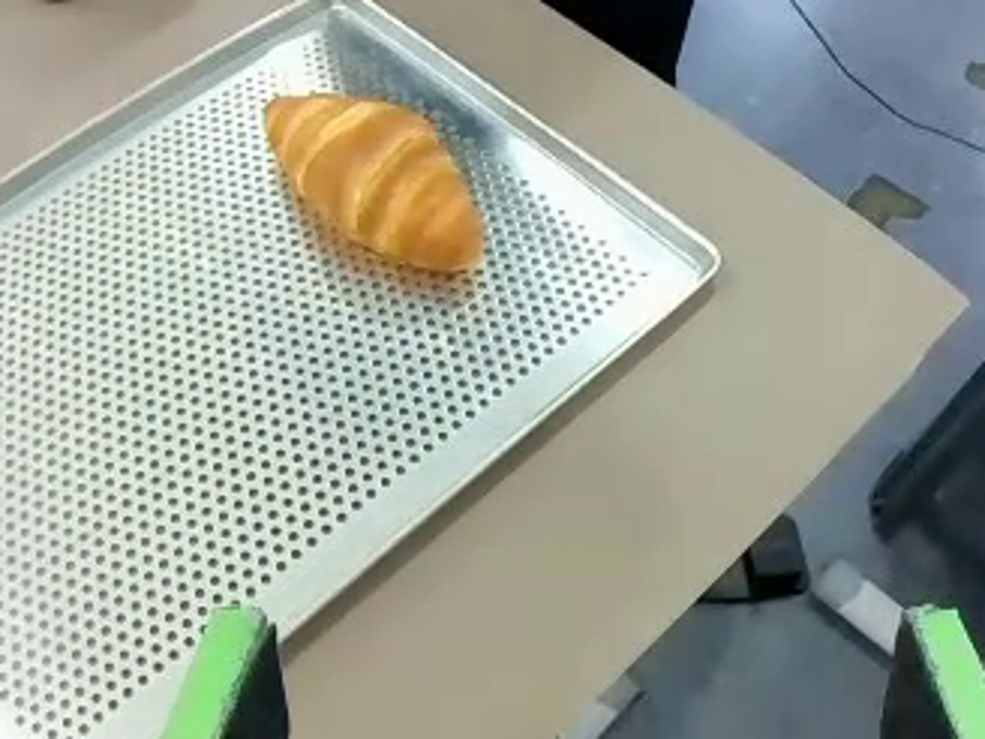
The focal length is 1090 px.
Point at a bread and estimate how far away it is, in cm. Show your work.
Position in the image: (370, 163)
Endpoints: (354, 239), (398, 105)
Size in pixels = sqrt((398 - 354)**2 + (239 - 105)**2) = 141 px
Physical size ~ 6.9 cm
Depth = focal length * physical size / size in pixels = 1090 * 6.9 / 141 = 53.3 cm
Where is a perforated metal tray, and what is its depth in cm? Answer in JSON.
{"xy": [130, 404], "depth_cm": 46.6}
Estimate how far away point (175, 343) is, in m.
0.487
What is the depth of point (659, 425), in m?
0.479
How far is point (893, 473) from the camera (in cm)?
140.1
